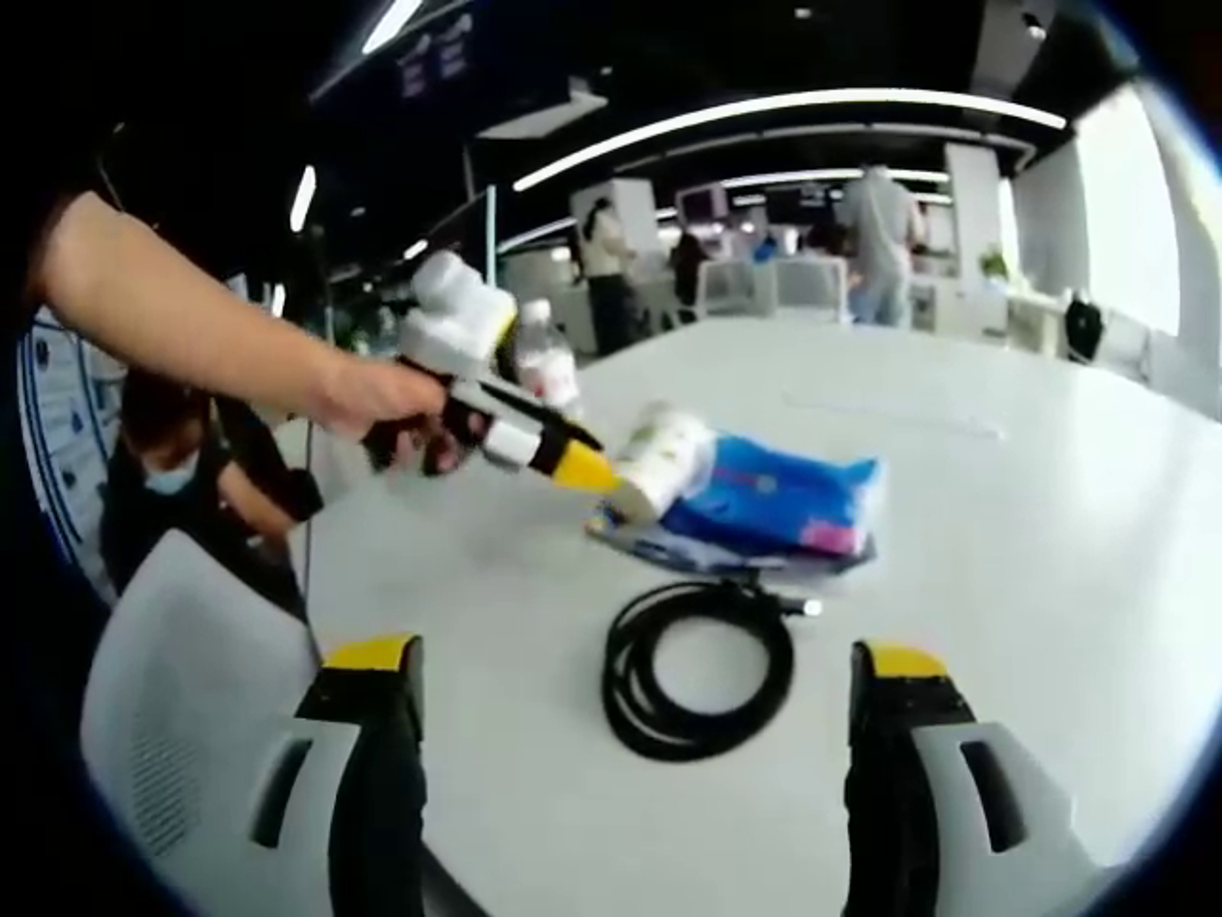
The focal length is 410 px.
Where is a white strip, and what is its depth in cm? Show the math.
Position in the image: (506, 440)
Endpoints: (486, 433), (534, 453)
Span in pixels = sqrt((534 - 486)^2 + (453 - 433)^2) = 52 px
Actual span ≈ 3.5 cm
Depth = focal length * actual span / span in pixels = 410 * 3.5 / 52 = 27.6 cm
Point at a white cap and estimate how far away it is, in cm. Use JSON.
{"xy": [537, 310], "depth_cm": 41.0}
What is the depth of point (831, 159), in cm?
363.1
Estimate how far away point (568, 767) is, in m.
0.158
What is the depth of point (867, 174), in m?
1.760
